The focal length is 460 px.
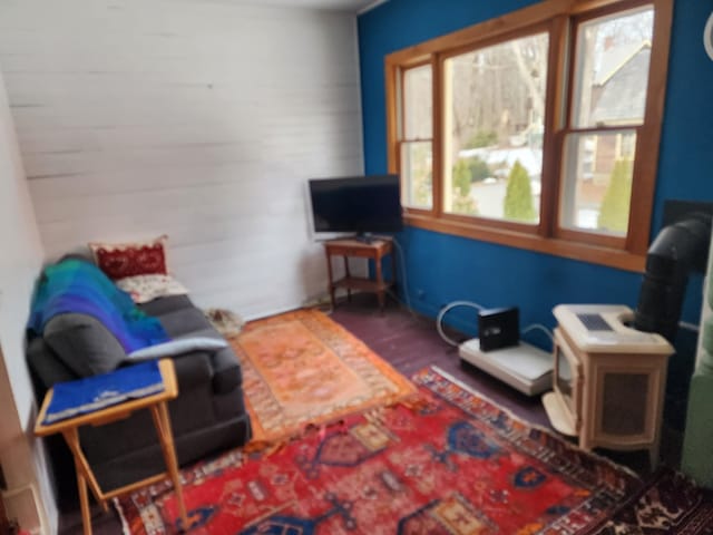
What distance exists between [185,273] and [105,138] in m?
1.16

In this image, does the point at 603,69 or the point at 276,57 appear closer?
the point at 603,69

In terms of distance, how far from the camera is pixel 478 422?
239 cm

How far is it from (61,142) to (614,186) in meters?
3.53

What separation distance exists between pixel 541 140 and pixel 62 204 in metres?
3.27

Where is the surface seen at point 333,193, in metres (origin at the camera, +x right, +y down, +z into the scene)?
(-0.20, -0.64, 3.95)

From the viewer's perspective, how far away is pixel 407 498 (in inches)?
75.6

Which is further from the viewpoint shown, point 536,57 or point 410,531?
point 536,57

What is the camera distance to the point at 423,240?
151 inches

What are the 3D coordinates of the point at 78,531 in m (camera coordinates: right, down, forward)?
(-1.13, 1.07, 1.85)

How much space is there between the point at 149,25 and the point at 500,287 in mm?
3120

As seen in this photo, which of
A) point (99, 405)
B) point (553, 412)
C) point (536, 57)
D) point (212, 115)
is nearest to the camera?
point (99, 405)

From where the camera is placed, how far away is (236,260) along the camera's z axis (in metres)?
3.96

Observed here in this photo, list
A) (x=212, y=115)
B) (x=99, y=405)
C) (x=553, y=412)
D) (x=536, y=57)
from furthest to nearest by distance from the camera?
1. (x=212, y=115)
2. (x=536, y=57)
3. (x=553, y=412)
4. (x=99, y=405)

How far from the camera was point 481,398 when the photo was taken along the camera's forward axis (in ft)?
8.57

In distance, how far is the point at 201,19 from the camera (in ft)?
11.3

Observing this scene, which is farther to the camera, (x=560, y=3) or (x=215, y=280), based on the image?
(x=215, y=280)

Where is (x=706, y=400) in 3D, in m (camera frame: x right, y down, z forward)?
(1.40, 0.53, 1.82)

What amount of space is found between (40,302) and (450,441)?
7.17ft

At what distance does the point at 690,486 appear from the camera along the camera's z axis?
1.89 m

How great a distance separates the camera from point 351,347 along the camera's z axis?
3.39 metres

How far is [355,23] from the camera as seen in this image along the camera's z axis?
4.07 meters

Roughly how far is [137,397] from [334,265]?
2921 mm
